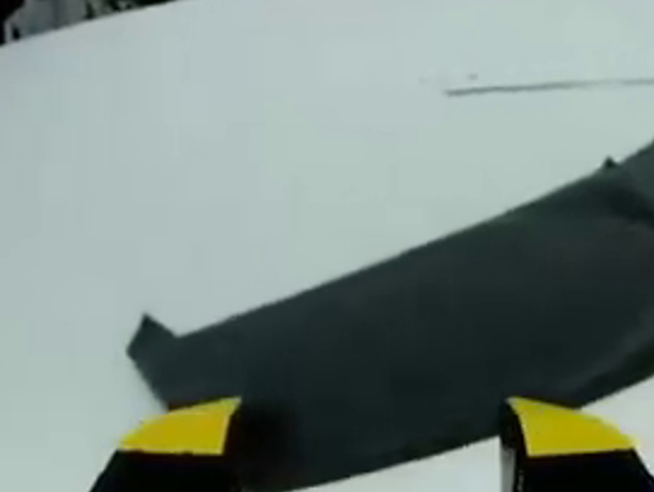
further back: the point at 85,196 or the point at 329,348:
The point at 85,196.
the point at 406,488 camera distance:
17.2 cm.
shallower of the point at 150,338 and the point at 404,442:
The point at 404,442.
